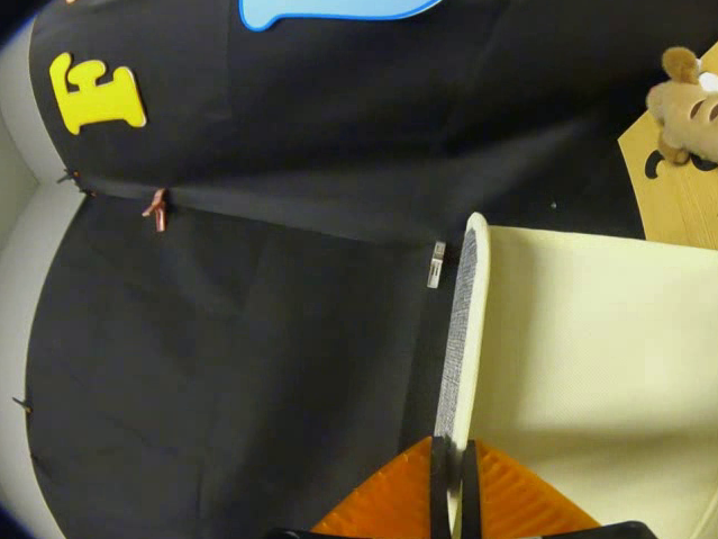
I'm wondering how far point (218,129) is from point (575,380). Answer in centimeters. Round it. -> Close to 74 centimeters.
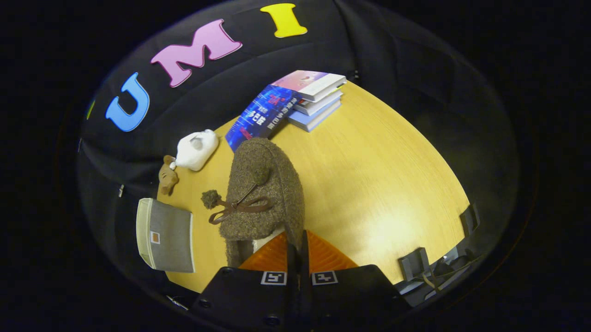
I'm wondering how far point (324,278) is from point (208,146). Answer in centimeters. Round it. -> Close to 56 centimeters.
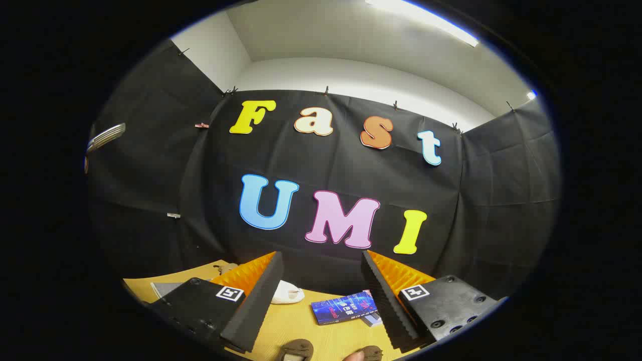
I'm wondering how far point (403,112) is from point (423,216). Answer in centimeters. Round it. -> Close to 83 centimeters.
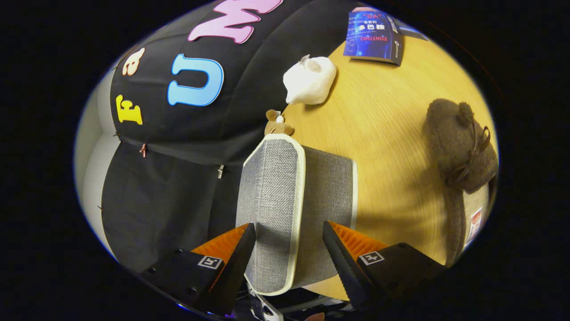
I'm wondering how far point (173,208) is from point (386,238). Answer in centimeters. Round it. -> Close to 111 centimeters.
